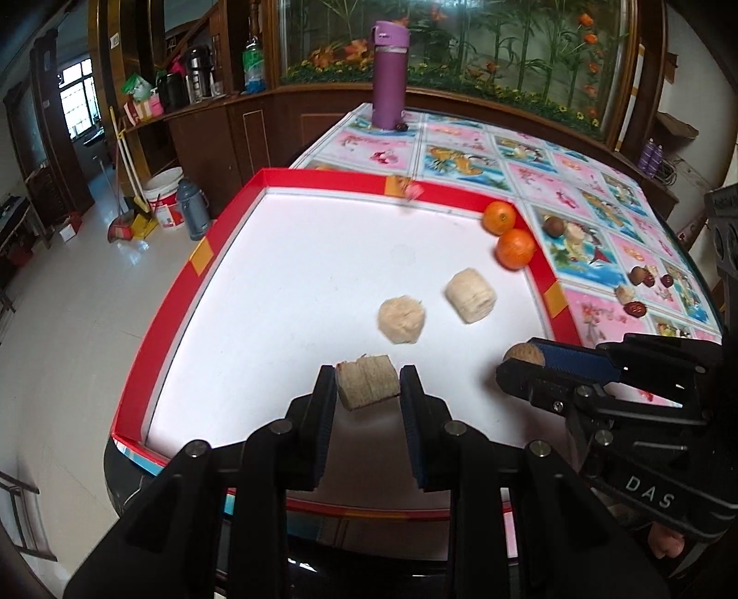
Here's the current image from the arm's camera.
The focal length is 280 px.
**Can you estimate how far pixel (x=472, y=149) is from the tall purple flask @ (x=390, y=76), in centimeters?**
19.5

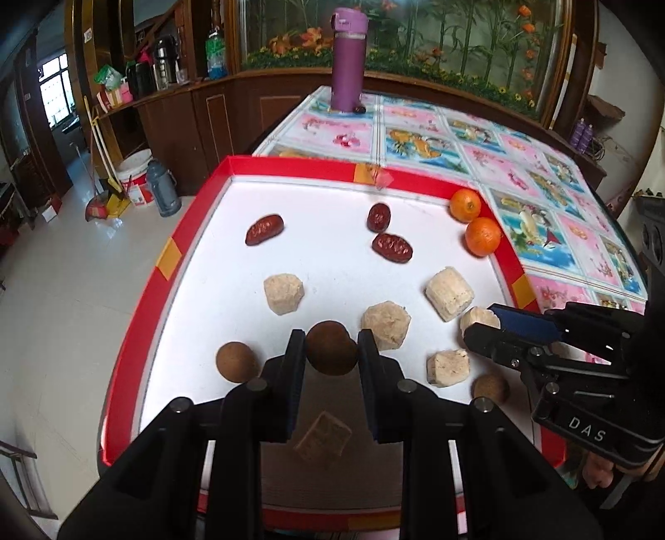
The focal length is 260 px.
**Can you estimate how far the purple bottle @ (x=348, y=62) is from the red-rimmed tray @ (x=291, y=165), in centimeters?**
31.2

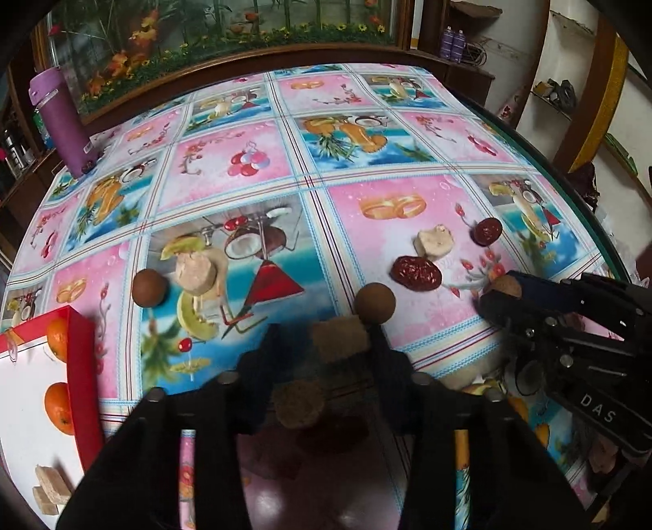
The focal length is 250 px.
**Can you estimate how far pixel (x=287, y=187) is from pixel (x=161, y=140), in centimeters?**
22.7

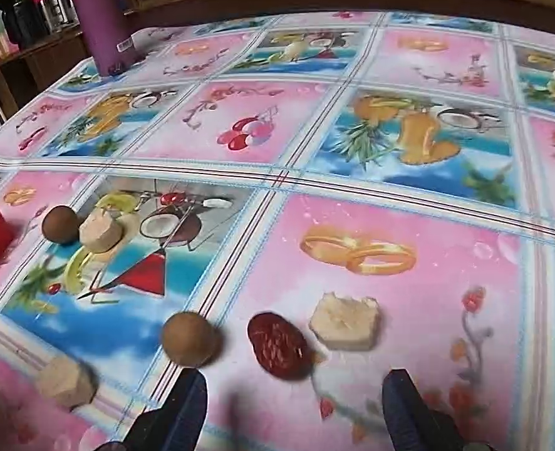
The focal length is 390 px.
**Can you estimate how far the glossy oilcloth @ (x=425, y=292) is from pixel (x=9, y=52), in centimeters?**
202.4

